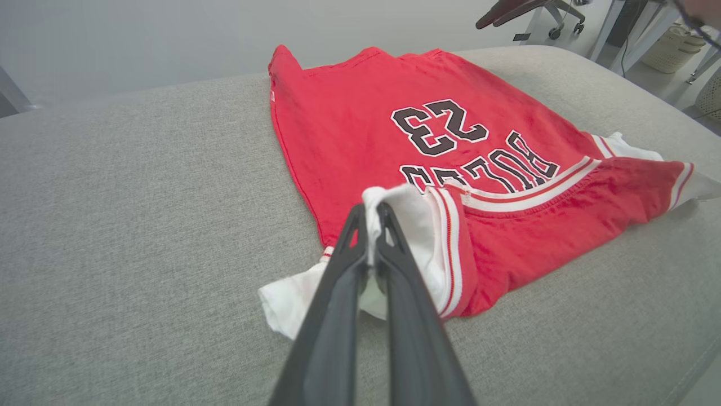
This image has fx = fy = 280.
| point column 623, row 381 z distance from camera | 17.1 cm. |
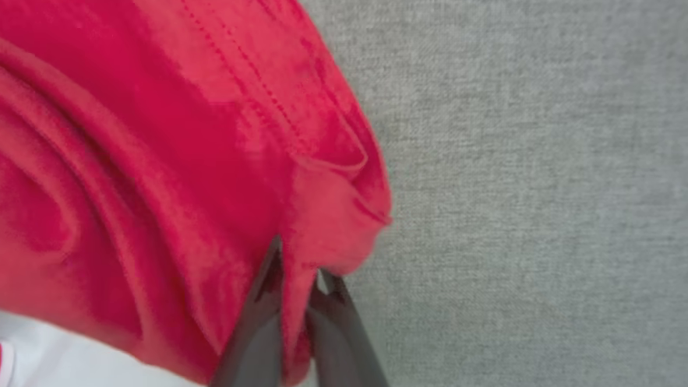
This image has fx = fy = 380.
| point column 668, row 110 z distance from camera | 11.7 cm. |
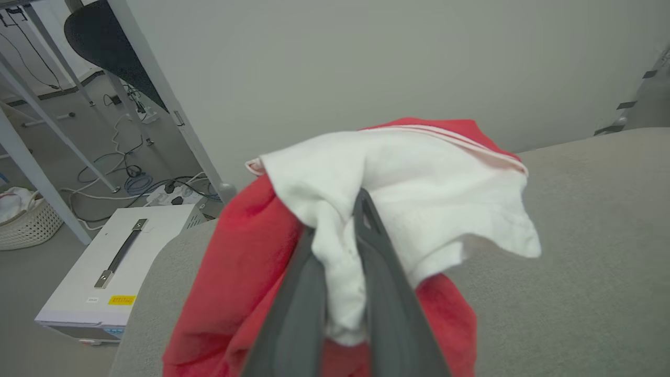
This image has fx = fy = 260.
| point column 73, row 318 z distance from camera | 52.0 cm. |
